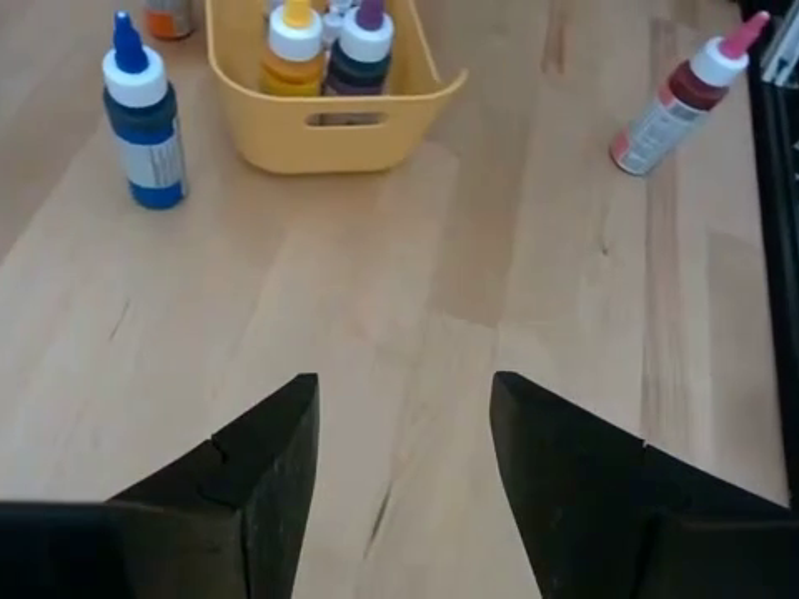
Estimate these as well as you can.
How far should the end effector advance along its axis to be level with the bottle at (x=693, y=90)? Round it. Approximately 27 centimeters.
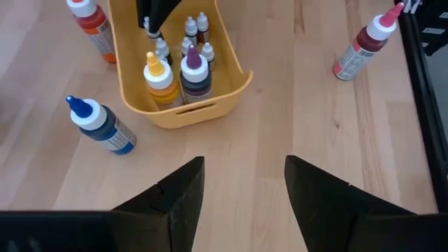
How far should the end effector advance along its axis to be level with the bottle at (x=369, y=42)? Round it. Approximately 20 centimeters.
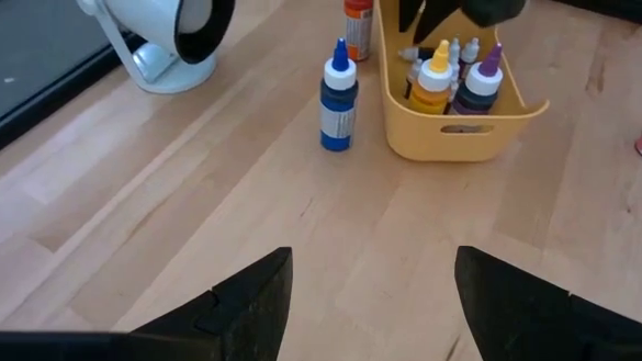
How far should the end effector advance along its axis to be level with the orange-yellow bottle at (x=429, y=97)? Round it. Approximately 23 centimeters.
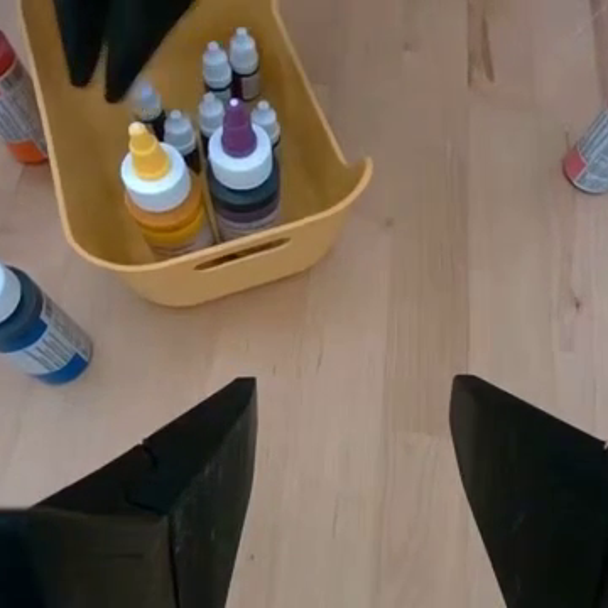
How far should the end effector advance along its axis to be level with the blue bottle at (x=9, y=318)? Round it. Approximately 11 centimeters.
